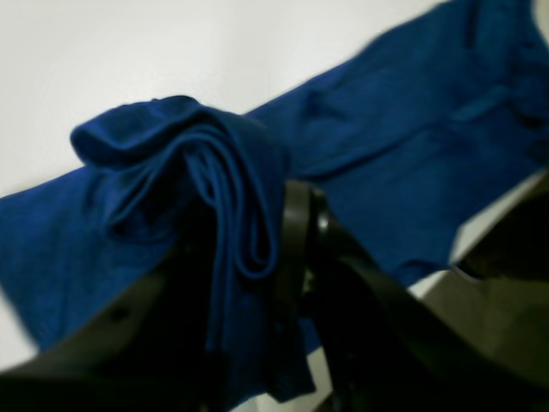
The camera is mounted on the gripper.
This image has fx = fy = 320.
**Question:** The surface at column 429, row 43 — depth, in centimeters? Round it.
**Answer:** 24 centimeters.

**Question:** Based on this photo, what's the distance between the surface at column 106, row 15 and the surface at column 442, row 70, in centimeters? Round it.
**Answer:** 23 centimeters.

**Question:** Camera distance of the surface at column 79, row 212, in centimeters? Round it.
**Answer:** 16 centimeters.

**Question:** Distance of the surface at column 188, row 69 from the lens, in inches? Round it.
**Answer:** 8 inches.

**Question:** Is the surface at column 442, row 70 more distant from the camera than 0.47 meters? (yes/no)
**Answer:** No.

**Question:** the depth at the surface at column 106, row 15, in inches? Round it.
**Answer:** 8 inches.

